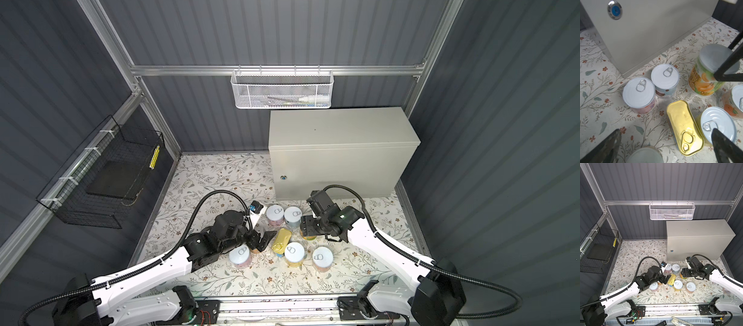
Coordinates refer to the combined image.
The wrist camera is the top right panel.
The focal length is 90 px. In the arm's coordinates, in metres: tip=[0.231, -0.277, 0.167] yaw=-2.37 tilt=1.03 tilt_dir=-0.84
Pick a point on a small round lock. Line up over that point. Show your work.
Small round lock: pixel (614, 10)
Where the gripper would land: (661, 139)
Gap right in the image ≈ -0.092 m
Gap up in the image ≈ 0.185 m
Image right, in the arm's axes = (cos(yaw), sin(yaw)) = (cos(-2.37), sin(-2.37)) = (-0.717, -0.697)
Image up, in the arm's axes = (-sin(yaw), cos(yaw)) = (0.697, -0.717)
Move = gap right × image right + gap up × image up = -0.092 × (-0.717, -0.697) + 0.185 × (0.697, -0.717) = (0.195, -0.069) m
Target = tip + move = (0.231, -0.277) + (0.195, -0.069) = (0.426, -0.346) m
Distance to move = √(0.195² + (-0.069)²) = 0.207 m
Lined up before the move (within 0.02 m)? 0.207 ≥ 0.02, so no
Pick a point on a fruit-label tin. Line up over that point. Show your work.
Fruit-label tin: pixel (708, 74)
Where the gripper would land: (661, 139)
Gap right in the image ≈ 0.083 m
Gap up in the image ≈ 0.091 m
Image right, in the arm's axes = (cos(yaw), sin(yaw)) = (cos(-2.37), sin(-2.37)) = (-0.717, -0.697)
Image up, in the arm's axes = (-sin(yaw), cos(yaw)) = (0.697, -0.717)
Move = gap right × image right + gap up × image up = 0.083 × (-0.717, -0.697) + 0.091 × (0.697, -0.717) = (0.004, -0.123) m
Target = tip + move = (0.231, -0.277) + (0.004, -0.123) = (0.235, -0.400) m
Distance to move = √(0.004² + (-0.123)²) = 0.123 m
Lined up before the move (within 0.02 m)? 0.123 ≥ 0.02, so no
